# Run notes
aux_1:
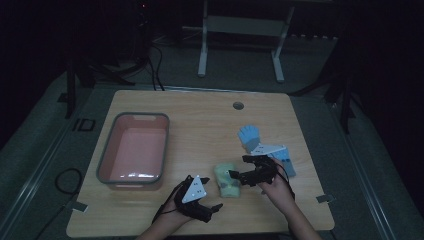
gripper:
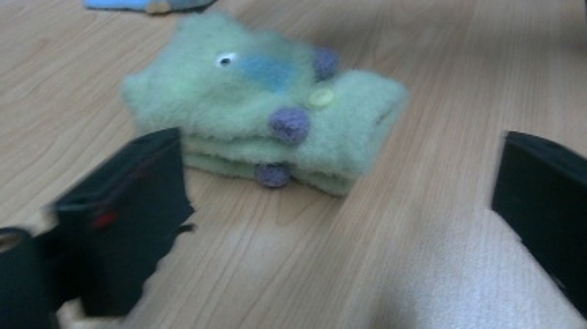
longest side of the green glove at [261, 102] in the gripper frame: 4.3 inches
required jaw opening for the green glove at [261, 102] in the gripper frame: 2.6 inches
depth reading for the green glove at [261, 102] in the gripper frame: 5.7 inches
